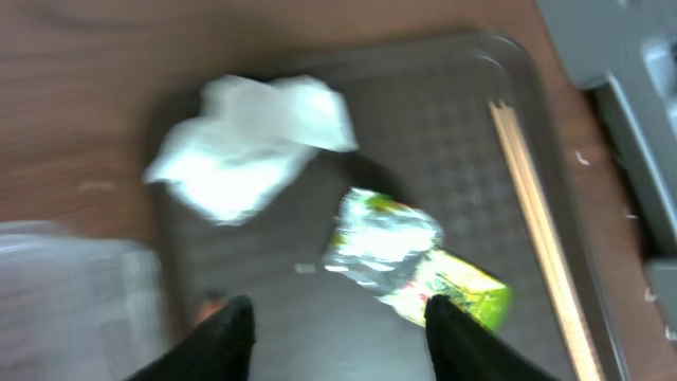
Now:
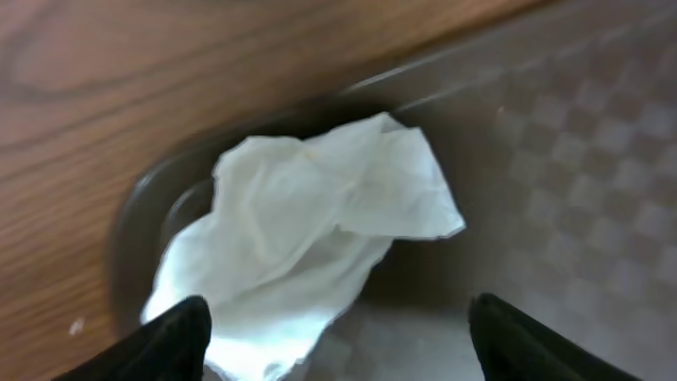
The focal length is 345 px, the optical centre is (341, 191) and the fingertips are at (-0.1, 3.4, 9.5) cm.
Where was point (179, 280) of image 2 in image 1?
[179, 149]
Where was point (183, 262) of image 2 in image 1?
[182, 140]
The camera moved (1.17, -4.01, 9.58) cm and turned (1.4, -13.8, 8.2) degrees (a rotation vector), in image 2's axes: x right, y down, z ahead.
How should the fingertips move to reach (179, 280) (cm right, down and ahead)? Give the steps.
In image 1: (179, 149)
Lens distortion: small
Without the rotation = (179, 149) rotated by (-1.4, 13.8, -8.2) degrees = (268, 176)
Parallax in y = 176 - 280 = -104 px
Pixels from centre = 176 - 191 = -15 px
Depth = (focal length · move down - pixels from centre · move ahead) / parallax = (345 · (-4.01) - (-15) · 9.58) / (-104) = (-1383.45 - (-143.7)) / (-104) = -1239.75 / (-104) = 11.9 cm
Right of the camera = (x - centre x) · depth / focal length = (179 - 341) · 11.9 / 345 = -5.6 cm
Down from the camera = (y - centre y) · depth / focal length = (280 - 191) · 11.9 / 345 = 3.1 cm
Offset = (right, down, depth) - fingertips = (-5.6, 3.1, 11.9) - (-0.1, 3.4, 9.5) = (-5.5, -0.3, 2.4) cm
Between the fingers? no
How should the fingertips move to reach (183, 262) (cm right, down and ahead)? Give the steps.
In image 1: (182, 140)
Lens distortion: small
Without the rotation = (182, 140) rotated by (-1.4, 13.8, -8.2) degrees = (270, 168)
Parallax in y = 168 - 262 = -94 px
Pixels from centre = 168 - 191 = -23 px
Depth = (focal length · move down - pixels from centre · move ahead) / parallax = (345 · (-4.01) - (-23) · 9.58) / (-94) = (-1383.45 - (-220.34)) / (-94) = -1163.11 / (-94) = 12.4 cm
Right of the camera = (x - centre x) · depth / focal length = (183 - 341) · 12.4 / 345 = -5.7 cm
Down from the camera = (y - centre y) · depth / focal length = (262 - 191) · 12.4 / 345 = 2.6 cm
Offset = (right, down, depth) - fingertips = (-5.7, 2.6, 12.4) - (-0.1, 3.4, 9.5) = (-5.6, -0.8, 2.9) cm
Between the fingers? no
